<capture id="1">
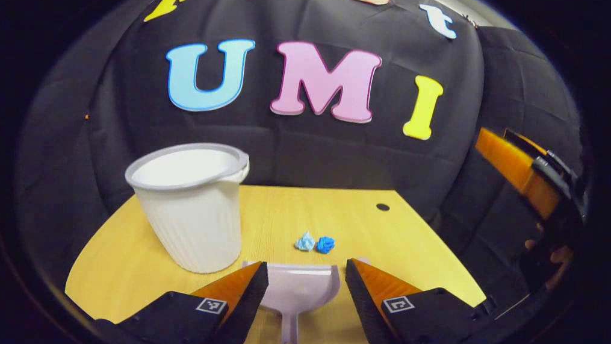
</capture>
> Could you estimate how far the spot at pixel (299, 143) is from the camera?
The depth of the spot at pixel (299, 143) is 572 mm.
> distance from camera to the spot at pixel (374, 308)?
The spot at pixel (374, 308) sits 67 mm from the camera.
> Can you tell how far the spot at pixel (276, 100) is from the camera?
The spot at pixel (276, 100) is at a depth of 503 mm.
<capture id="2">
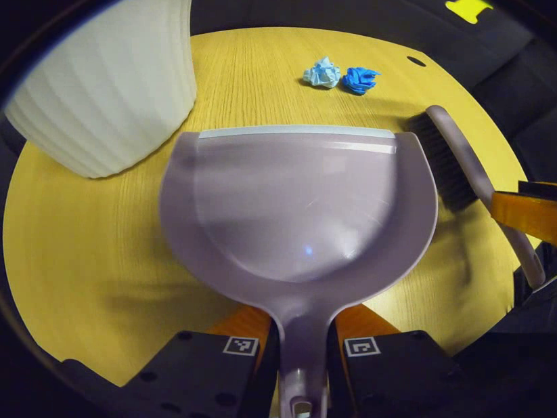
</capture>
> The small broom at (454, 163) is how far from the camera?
Relative to the camera, the small broom at (454, 163) sits at a depth of 184 mm.
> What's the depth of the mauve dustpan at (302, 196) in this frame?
Measured from the camera, the mauve dustpan at (302, 196) is 167 mm away.
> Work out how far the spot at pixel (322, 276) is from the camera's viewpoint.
Seen from the camera, the spot at pixel (322, 276) lies at a depth of 148 mm.
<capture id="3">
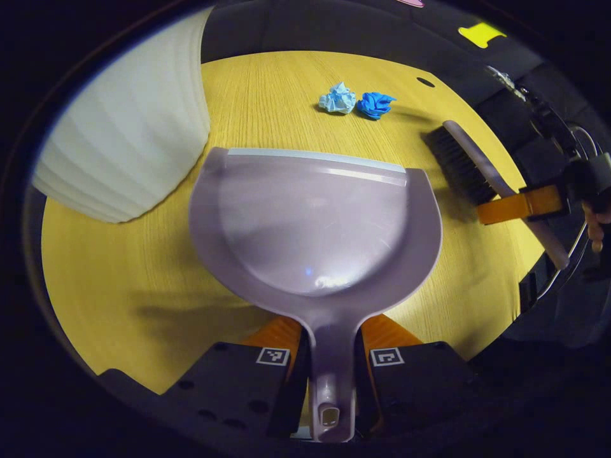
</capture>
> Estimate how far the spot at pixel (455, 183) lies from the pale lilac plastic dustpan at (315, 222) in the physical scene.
The pale lilac plastic dustpan at (315, 222) and the spot at pixel (455, 183) are 210 mm apart.
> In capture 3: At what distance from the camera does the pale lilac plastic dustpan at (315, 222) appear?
The depth of the pale lilac plastic dustpan at (315, 222) is 164 mm.
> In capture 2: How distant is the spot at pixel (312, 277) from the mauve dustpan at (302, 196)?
The mauve dustpan at (302, 196) and the spot at pixel (312, 277) sit about 70 mm from each other.
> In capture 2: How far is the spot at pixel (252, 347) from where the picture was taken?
In camera coordinates, the spot at pixel (252, 347) has a depth of 73 mm.
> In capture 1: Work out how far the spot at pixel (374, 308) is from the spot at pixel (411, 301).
A straight line from the spot at pixel (374, 308) to the spot at pixel (411, 301) would be 19 mm long.
